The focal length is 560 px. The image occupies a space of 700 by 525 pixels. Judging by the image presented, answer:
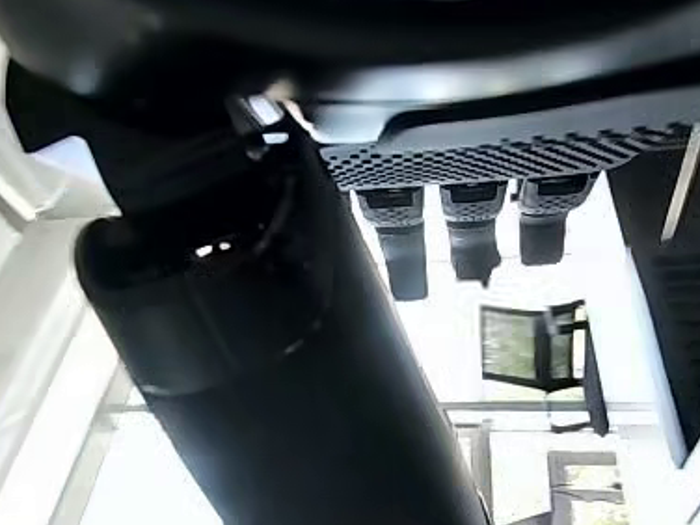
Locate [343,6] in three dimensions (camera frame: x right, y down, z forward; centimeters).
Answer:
(0.0, -2.1, 4.9)

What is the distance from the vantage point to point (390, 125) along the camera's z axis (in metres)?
0.06

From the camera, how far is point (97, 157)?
0.190 feet

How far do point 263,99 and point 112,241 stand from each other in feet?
0.07

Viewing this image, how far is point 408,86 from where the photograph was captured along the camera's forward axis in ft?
0.17

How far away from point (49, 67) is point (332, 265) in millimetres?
31

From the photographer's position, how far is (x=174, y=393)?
6.1 centimetres

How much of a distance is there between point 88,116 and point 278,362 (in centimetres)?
3.0

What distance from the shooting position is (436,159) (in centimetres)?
8.4

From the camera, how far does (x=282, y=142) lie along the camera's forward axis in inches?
2.35

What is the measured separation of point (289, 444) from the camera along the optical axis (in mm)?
63

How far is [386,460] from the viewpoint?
0.214ft

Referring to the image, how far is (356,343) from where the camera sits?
0.06 meters

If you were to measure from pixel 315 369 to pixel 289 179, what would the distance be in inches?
0.79

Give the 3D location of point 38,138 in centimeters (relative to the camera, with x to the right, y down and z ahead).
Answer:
(-3.0, -1.2, 5.8)

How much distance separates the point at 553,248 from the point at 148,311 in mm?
126

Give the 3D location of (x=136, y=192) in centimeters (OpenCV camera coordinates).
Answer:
(-2.1, -0.7, 5.8)
